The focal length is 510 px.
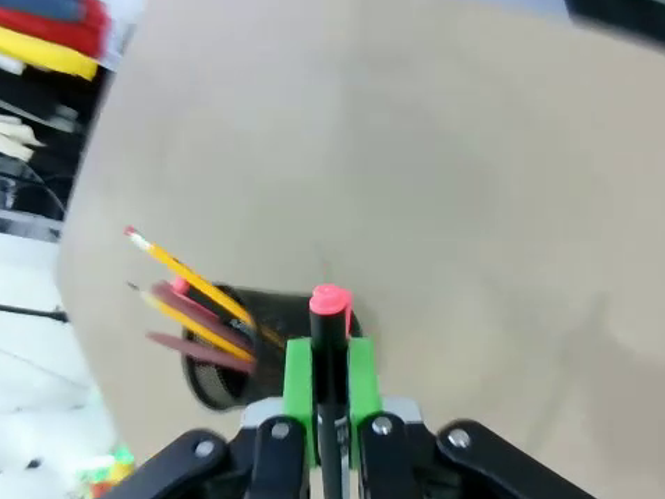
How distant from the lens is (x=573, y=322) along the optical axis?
10.30 inches

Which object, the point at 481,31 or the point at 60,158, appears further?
the point at 60,158

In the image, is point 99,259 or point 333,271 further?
point 99,259

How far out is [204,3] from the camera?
60.4cm

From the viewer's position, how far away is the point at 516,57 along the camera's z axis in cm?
30.2

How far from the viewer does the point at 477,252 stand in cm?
31.0

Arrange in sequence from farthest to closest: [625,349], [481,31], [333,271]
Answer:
[333,271] > [481,31] > [625,349]

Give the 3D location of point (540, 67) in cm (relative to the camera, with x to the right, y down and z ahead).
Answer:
(13.3, -11.5, 29.0)

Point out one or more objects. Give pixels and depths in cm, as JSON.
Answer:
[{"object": "black pen", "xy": [326, 338], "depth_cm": 13.5}, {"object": "yellow-orange pencil", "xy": [172, 261], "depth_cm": 31.3}, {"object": "pinkish-brown pen", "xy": [191, 307], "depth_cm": 33.5}, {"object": "pen holder", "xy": [226, 367], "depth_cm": 35.2}]

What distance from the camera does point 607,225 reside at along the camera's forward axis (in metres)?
0.254

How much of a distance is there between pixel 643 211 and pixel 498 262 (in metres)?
0.094

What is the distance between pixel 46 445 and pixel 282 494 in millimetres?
916

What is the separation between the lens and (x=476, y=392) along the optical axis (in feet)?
0.972

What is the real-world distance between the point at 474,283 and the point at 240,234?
24.6 cm

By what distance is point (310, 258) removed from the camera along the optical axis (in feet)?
1.344

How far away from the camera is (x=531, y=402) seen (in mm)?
271

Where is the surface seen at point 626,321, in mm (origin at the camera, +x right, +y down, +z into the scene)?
(159, 40, 240)

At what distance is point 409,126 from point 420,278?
111 millimetres
